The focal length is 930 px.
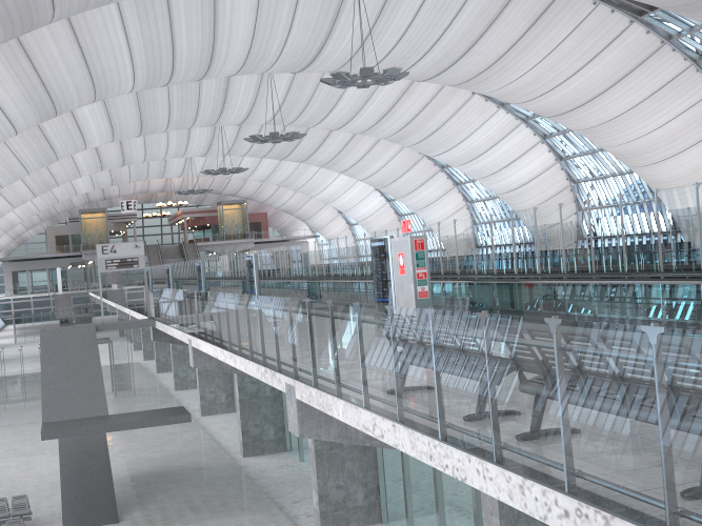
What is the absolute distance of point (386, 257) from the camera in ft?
61.8

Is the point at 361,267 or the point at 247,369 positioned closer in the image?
the point at 247,369

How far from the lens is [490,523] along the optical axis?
1325 cm

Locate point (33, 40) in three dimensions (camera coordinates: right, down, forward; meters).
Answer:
(-13.56, -9.50, 39.48)

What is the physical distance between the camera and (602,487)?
523 cm

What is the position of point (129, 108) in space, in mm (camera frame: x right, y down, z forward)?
(-14400, -10042, 60440)

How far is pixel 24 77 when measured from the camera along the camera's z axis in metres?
41.1

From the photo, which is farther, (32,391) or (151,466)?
(32,391)

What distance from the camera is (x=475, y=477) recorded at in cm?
690

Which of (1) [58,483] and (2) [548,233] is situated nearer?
(2) [548,233]

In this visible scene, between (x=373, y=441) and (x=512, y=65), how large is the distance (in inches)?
1611

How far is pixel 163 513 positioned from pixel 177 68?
26.9 meters

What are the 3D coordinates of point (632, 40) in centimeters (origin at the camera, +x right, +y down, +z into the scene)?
(1439, -1141, 4815)

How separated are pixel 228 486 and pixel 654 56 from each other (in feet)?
110

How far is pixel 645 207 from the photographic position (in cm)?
1501

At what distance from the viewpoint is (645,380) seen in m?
4.76

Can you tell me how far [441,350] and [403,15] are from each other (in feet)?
133

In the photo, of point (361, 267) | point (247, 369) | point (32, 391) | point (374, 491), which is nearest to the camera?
point (247, 369)

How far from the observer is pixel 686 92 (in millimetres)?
50655

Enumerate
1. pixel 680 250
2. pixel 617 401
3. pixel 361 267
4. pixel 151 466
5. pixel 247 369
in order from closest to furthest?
pixel 617 401 → pixel 680 250 → pixel 247 369 → pixel 361 267 → pixel 151 466

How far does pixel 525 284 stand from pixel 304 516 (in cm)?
1118

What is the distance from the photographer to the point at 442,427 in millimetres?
7391

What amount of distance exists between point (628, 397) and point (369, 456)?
1850cm
